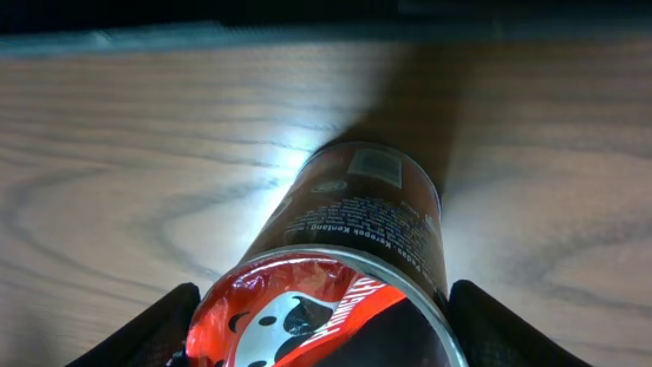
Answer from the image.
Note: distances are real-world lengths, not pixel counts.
What is the Euclidean distance between pixel (552, 250) and pixel (300, 87)? Reply in plain English. -> Around 12.7 centimeters, point to point.
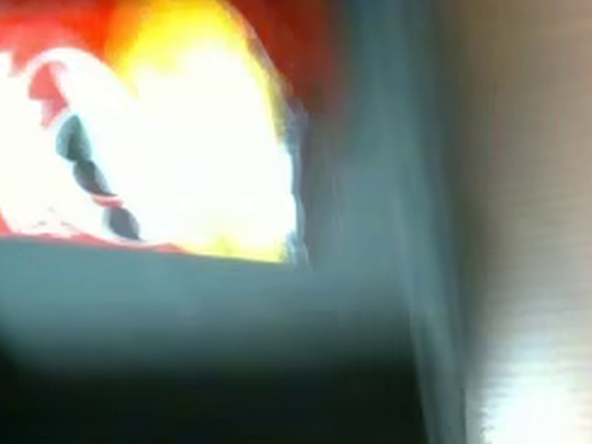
What is the Euclidean distance between pixel (49, 49) and pixel (224, 71)? Reply in plain English. -> Around 4.0 centimeters, point to point.
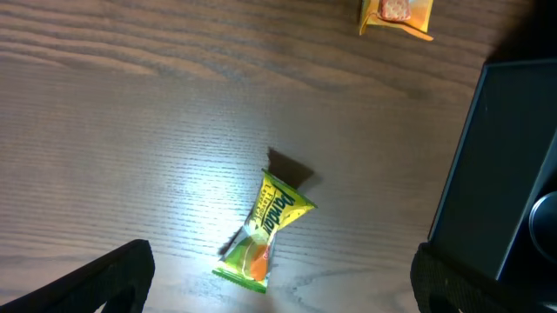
What is the Euclidean distance between pixel (488, 120) and pixel (358, 91)? Reply in plain English. -> Around 10.8 centimeters, point to point.
